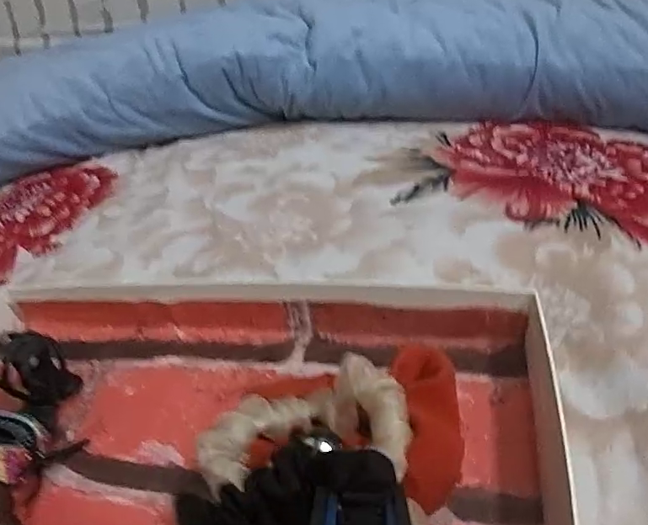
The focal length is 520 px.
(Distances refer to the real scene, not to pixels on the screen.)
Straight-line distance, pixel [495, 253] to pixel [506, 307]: 3.0 inches.
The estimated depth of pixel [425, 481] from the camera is 6.2 inches.
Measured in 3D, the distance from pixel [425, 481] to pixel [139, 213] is 14.6 inches.
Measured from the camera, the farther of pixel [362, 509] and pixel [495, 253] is pixel [495, 253].
